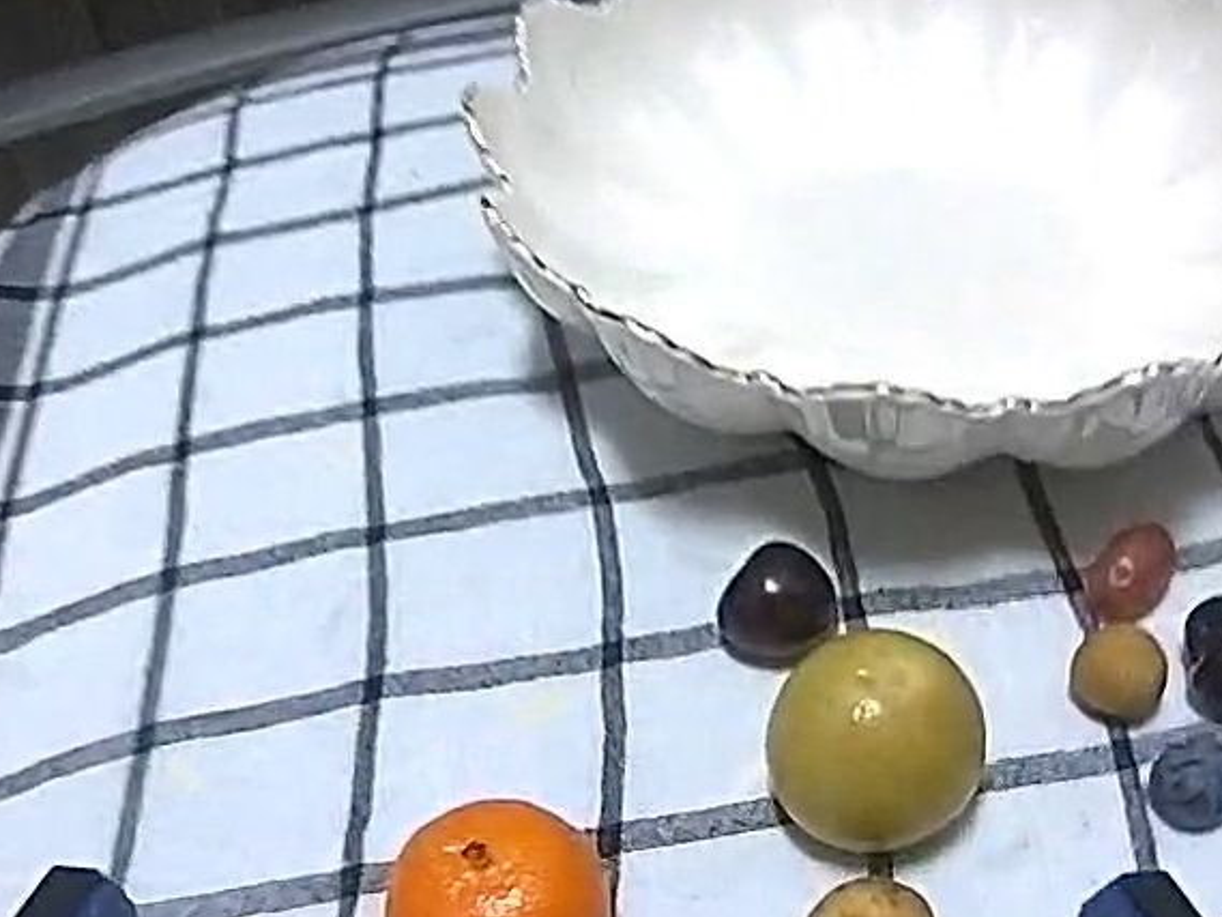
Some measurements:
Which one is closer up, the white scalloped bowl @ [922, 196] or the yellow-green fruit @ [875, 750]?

the yellow-green fruit

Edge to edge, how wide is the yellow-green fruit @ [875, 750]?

about 4.6 cm

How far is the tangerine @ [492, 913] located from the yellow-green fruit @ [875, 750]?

about 8.4 cm

